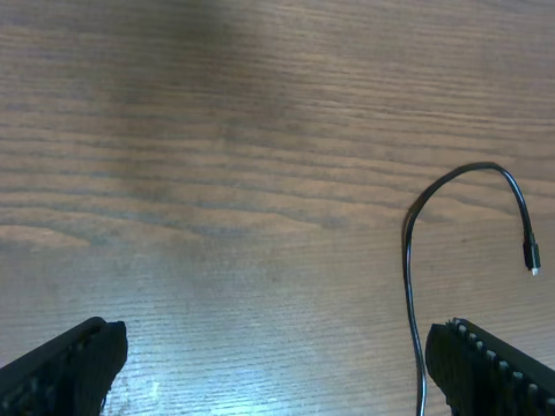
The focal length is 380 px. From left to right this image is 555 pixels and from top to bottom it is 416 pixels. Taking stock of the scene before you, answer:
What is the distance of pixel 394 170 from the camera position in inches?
11.87

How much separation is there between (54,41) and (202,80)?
3.80 inches

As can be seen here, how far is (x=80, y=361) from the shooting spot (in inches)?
3.19

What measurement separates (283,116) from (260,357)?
17.6 centimetres

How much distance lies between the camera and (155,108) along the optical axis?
0.843ft

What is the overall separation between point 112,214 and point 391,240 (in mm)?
206

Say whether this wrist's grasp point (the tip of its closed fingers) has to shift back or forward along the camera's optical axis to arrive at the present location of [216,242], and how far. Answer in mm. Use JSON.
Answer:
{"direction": "forward", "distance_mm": 168}

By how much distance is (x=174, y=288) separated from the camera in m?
0.25

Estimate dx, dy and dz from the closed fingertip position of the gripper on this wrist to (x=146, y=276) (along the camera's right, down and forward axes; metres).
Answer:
(-0.087, 0.012, 0.155)

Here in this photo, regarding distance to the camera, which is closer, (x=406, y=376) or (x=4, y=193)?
(x=4, y=193)

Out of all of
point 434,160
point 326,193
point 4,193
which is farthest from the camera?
point 434,160

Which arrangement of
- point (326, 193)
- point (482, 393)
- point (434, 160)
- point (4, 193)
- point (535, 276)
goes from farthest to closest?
point (535, 276) → point (434, 160) → point (326, 193) → point (4, 193) → point (482, 393)

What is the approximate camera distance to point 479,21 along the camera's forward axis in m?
0.33

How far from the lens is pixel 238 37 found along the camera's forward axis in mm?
274

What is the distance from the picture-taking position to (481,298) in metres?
0.32

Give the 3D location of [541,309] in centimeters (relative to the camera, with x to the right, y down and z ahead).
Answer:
(23.7, 9.1, 33.2)

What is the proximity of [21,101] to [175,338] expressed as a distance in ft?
0.60

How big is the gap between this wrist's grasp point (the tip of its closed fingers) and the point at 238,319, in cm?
17.7

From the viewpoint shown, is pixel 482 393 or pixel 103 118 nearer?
pixel 482 393

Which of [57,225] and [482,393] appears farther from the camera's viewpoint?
[57,225]

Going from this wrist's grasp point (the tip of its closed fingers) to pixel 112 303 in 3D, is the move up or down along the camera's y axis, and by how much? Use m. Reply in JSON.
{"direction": "down", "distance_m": 0.028}

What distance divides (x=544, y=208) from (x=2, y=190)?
16.84 inches

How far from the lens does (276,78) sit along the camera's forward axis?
280 mm

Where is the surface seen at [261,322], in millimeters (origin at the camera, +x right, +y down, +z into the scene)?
(-11, 82, 268)

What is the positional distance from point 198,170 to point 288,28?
0.13 metres

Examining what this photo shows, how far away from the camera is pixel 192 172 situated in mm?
261

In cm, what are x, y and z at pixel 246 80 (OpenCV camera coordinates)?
(-2.2, -9.3, 27.4)
